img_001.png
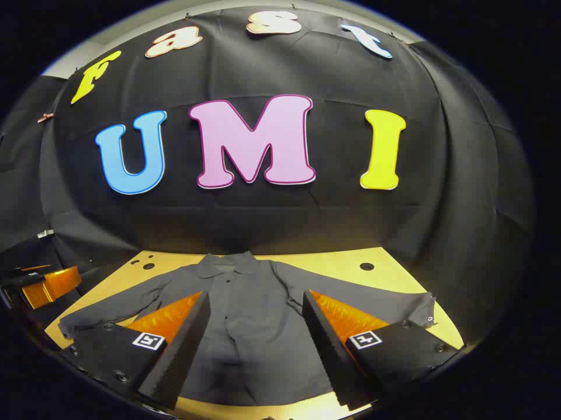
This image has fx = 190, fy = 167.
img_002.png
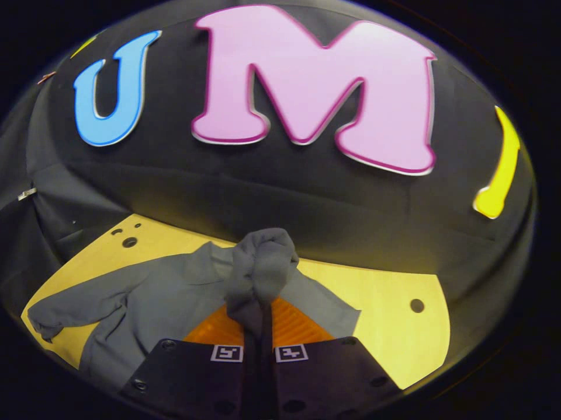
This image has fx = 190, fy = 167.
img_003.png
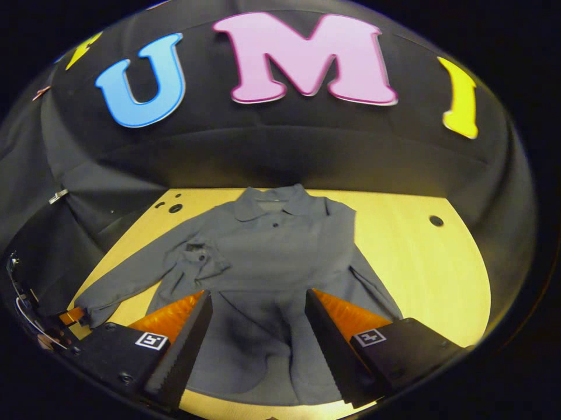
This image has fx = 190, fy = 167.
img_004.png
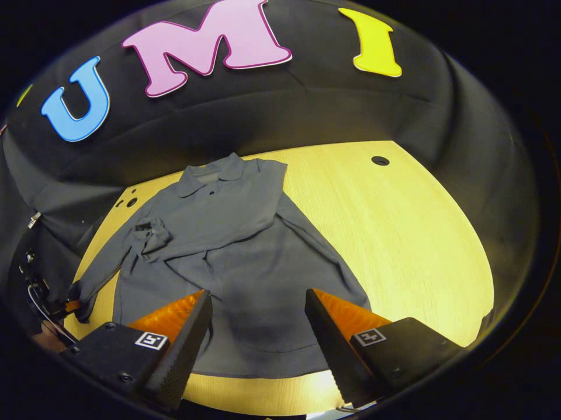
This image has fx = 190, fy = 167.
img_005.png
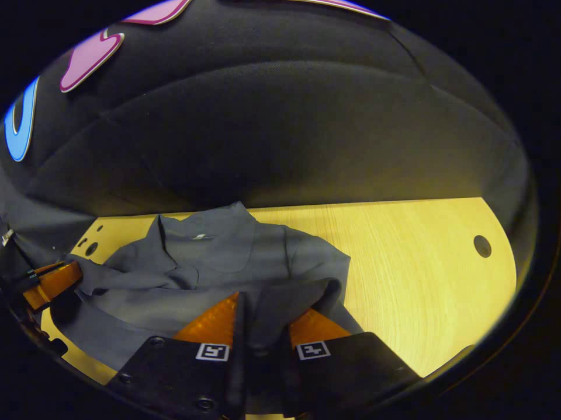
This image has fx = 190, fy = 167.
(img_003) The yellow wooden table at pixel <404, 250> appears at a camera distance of 14.5 inches.
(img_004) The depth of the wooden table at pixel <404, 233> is 12.2 inches.
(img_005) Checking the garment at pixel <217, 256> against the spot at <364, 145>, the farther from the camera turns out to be the garment at pixel <217, 256>.
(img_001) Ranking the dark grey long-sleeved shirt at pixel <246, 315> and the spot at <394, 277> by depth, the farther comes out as the spot at <394, 277>.
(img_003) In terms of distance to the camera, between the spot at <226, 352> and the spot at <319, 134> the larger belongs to the spot at <319, 134>.
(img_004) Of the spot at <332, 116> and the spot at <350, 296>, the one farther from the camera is the spot at <332, 116>.
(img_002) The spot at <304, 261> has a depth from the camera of 18.4 inches.
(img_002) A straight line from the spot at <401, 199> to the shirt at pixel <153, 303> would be 20.8 inches long.
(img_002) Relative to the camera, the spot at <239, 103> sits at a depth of 8.4 inches.
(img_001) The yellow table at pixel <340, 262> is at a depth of 24.8 inches.
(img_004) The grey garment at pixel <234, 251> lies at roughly 12.9 inches from the camera.
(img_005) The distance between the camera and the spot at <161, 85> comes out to 4.5 inches.
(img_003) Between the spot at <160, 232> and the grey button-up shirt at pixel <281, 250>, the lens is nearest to the grey button-up shirt at pixel <281, 250>.
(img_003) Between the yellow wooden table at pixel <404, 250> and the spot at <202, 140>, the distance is 23.9 inches.
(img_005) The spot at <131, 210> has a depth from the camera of 12.7 inches.
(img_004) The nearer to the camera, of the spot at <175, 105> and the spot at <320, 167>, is the spot at <175, 105>.
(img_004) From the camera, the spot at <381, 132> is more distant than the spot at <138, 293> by 11.0 inches.
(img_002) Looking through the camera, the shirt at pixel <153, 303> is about 10.5 inches away.
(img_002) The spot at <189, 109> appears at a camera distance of 8.8 inches.
